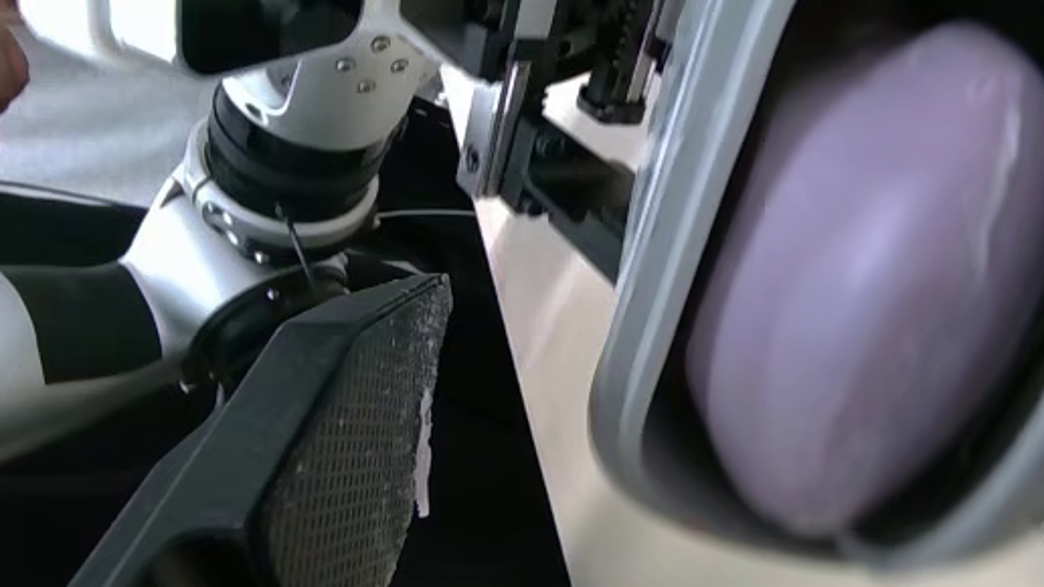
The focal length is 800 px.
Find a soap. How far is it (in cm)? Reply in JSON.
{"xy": [881, 280], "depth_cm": 5.4}
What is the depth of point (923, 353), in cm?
5.5
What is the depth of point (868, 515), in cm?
6.2
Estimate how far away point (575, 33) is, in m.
0.146
